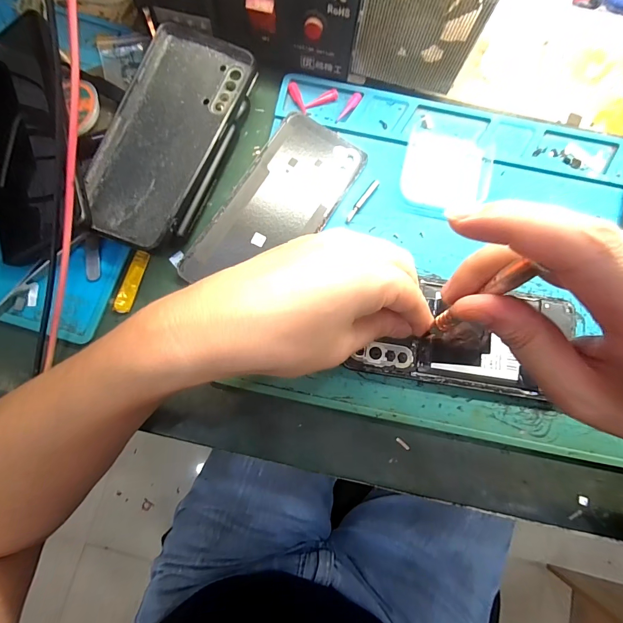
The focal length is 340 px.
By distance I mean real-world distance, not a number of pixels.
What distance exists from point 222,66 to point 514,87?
0.780 feet

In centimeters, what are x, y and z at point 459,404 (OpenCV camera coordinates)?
(10.1, 6.4, 23.2)

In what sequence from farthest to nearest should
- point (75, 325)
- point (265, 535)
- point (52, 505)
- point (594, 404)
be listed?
1. point (265, 535)
2. point (75, 325)
3. point (52, 505)
4. point (594, 404)

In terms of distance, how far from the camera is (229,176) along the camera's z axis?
0.860ft

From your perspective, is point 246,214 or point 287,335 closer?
point 287,335

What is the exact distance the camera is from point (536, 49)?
0.286m

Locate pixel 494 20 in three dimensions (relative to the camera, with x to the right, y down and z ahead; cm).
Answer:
(15.5, -24.7, 28.9)

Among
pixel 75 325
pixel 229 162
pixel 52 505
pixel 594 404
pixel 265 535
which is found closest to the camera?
pixel 594 404

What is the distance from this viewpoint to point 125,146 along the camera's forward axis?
0.793 feet

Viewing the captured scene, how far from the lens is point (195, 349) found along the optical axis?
0.464ft

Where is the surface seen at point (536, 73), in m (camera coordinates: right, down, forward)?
(0.189, -0.200, 0.285)

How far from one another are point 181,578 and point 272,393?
0.318m

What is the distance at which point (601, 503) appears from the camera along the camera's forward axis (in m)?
0.226

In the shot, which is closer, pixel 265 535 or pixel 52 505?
pixel 52 505

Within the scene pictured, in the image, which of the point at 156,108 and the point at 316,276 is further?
the point at 156,108

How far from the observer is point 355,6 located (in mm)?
217

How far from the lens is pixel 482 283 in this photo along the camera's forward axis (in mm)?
152

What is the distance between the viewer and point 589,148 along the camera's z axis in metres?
0.270

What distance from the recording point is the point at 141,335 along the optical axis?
0.146 metres

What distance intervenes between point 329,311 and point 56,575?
115.3 centimetres

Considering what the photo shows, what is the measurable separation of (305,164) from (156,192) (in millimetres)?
109

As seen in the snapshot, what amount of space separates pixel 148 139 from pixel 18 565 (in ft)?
0.952

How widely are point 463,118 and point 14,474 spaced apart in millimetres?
368
